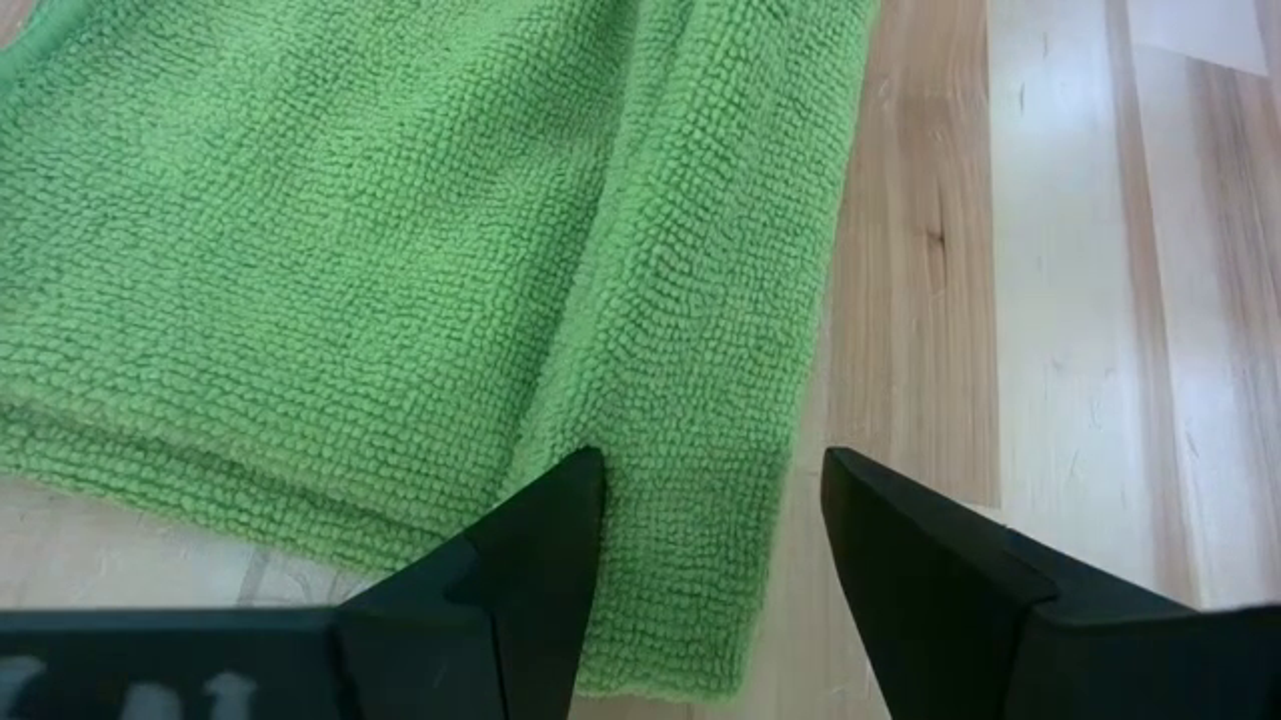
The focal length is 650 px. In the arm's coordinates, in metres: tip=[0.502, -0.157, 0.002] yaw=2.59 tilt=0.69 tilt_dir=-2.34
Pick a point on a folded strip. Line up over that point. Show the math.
Folded strip: at (681, 361)
Spot straight below the gripper: (703, 481)
Offset right in the picture ≈ -0.005 m
Offset up in the picture ≈ 0.020 m
Picture right, in the arm's axes = (cos(yaw), sin(yaw)) = (cos(2.59), sin(2.59)) = (-0.852, 0.524)
Picture up, in the arm's axes = (-sin(yaw), cos(yaw)) = (-0.524, -0.852)
Move = offset right × picture right + offset up × picture up = -0.005 × (-0.852, 0.524) + 0.020 × (-0.524, -0.852) = (-0.006, -0.020) m
Goal = tip + move = (0.502, -0.157) + (-0.006, -0.020) = (0.496, -0.177) m
Length of the move = √((-0.006)² + (-0.020)²) = 0.021 m
Lined up before moving (within 0.02 m)? 0.021 ≥ 0.02, so no
